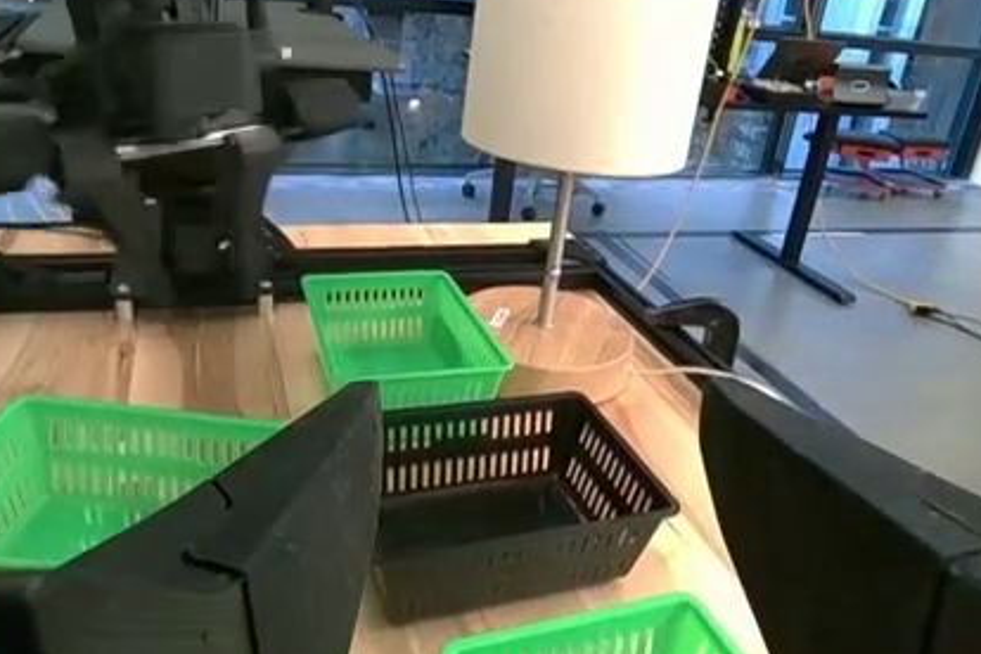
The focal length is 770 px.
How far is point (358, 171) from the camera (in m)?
3.52
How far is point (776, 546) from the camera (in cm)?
8.5
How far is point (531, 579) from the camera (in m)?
0.37
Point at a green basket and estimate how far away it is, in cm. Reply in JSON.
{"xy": [406, 337], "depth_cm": 59.6}
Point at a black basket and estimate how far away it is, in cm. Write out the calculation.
Location: (527, 503)
Edges: (502, 402), (536, 596)
Size in the image = √((536 − 502)² + (596 − 402)²) = 197 px
Physical size ≈ 11.0 cm
Distance = focal length × physical size ÷ size in the image = 770 × 11.0 ÷ 197 = 43.0 cm
